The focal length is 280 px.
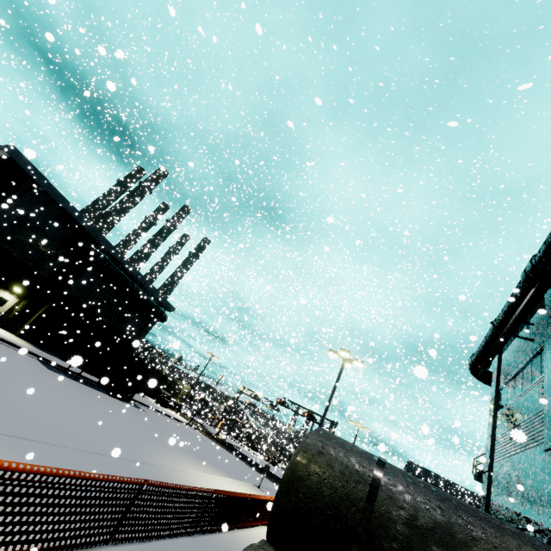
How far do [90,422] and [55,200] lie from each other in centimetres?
1859

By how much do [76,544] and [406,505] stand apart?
5416 millimetres

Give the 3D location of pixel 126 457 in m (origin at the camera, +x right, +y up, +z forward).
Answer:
(-5.59, -6.86, 10.38)

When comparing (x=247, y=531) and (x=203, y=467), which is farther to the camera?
(x=203, y=467)

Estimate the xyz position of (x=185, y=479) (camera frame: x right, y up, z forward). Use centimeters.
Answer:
(-398, -904, 1218)

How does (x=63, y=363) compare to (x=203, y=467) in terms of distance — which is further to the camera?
(x=63, y=363)

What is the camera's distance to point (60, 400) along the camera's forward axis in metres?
13.8

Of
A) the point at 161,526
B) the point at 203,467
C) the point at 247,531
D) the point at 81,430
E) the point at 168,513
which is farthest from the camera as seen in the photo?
the point at 203,467

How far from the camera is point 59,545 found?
440 cm

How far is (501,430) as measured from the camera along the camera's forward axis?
15750 mm

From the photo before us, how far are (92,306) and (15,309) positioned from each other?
19.7 feet

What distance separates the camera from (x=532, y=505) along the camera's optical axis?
10688mm

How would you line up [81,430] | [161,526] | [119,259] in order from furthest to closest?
[119,259] → [81,430] → [161,526]

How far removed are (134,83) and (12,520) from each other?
873 cm

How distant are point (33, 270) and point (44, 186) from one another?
281 inches

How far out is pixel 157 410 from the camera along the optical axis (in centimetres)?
3197

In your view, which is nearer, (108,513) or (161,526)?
(108,513)

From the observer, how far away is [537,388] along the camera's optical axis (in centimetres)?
1263

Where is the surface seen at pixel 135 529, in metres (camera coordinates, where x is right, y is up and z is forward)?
(-2.96, -5.37, 5.82)

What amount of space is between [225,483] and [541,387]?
1685 centimetres

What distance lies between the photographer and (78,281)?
25.9 meters

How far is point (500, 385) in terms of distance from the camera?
58.3 feet

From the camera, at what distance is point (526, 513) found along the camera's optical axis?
36.0 ft
